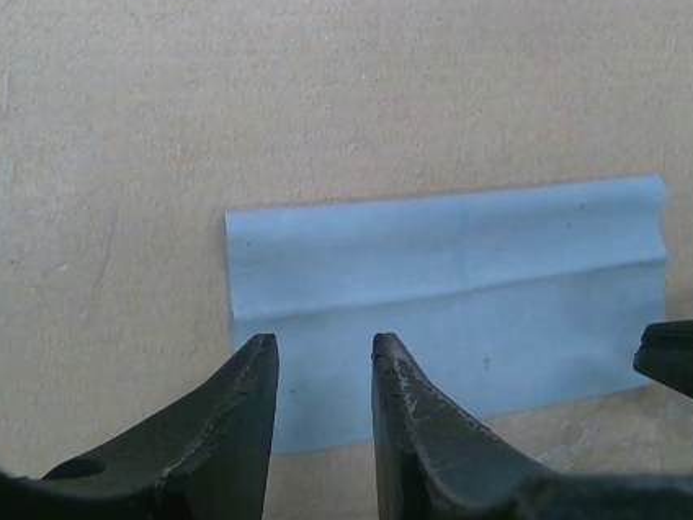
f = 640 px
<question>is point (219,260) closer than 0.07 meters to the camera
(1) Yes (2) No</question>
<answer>2</answer>
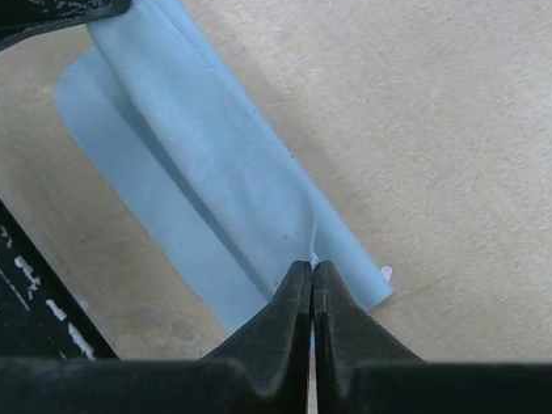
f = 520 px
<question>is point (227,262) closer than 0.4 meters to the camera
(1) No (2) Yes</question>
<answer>2</answer>
